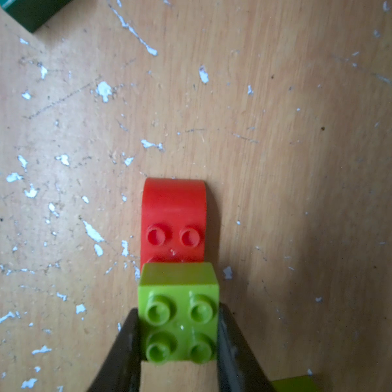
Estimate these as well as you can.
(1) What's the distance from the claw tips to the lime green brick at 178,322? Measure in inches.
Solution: 0.5 inches in a straight line.
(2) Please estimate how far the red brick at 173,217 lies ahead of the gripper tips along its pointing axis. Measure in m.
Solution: The red brick at 173,217: 0.027 metres.
